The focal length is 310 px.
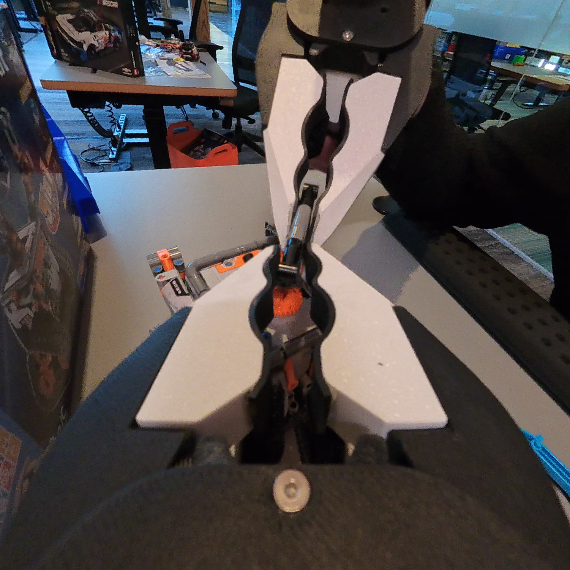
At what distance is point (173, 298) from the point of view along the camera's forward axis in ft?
0.649

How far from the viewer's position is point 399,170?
36.8cm

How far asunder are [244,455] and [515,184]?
0.405 metres

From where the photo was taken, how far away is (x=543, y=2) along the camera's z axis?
1.527 m

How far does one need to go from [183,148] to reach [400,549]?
7.293 feet

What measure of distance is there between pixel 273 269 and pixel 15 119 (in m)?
0.229

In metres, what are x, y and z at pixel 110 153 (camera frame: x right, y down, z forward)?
(-1.198, -0.906, 2.127)

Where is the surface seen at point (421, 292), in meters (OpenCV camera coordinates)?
(0.170, 0.009, 0.375)

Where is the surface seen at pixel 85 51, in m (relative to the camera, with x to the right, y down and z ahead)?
(-0.855, -1.005, 1.320)

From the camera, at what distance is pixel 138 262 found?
367 millimetres

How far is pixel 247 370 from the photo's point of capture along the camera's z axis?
75 millimetres

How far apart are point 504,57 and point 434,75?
3506mm

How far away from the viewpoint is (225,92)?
137.3 centimetres

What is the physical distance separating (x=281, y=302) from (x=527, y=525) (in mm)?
145

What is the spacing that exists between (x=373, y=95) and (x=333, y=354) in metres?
0.140

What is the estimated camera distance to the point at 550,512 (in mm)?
50

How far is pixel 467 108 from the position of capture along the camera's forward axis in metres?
2.706

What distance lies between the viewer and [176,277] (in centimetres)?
20.8
